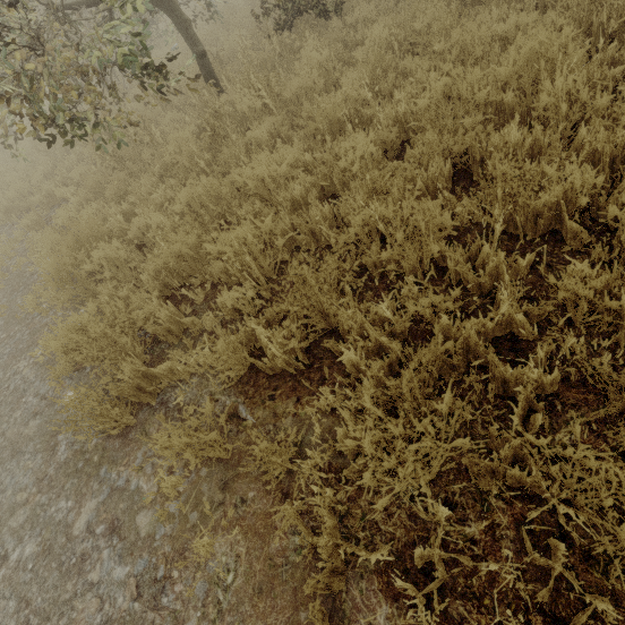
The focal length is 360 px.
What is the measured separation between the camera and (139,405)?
3.39 metres

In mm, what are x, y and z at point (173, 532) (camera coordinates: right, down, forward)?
(-952, 1518, 2528)

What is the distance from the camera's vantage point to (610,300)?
2.12 meters

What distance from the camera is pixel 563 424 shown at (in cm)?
199

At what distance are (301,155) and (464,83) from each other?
6.15 ft

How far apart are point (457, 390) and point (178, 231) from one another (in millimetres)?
3603

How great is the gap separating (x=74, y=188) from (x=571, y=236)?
8.48 m

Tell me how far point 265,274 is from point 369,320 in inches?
57.8

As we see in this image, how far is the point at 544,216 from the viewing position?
2637mm

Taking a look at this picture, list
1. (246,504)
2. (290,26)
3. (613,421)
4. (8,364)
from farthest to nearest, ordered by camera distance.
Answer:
(290,26) > (8,364) > (246,504) > (613,421)

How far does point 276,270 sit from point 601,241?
2.68 m

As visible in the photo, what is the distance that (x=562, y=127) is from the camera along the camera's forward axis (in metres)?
2.93

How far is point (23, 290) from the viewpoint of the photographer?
6.07 m

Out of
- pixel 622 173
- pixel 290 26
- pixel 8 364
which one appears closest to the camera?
pixel 622 173

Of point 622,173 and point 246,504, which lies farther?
point 622,173

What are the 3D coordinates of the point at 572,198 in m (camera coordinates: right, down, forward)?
(1.87, -0.82, 2.56)

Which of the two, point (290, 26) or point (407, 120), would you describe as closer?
point (407, 120)

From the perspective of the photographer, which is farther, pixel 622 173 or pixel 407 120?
pixel 407 120

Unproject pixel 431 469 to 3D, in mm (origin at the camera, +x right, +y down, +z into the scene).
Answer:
(646, 844, 1944)

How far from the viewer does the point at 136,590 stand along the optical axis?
239cm

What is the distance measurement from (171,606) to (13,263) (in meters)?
7.36

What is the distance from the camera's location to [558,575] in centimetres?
165

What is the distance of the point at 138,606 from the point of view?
2.33 metres
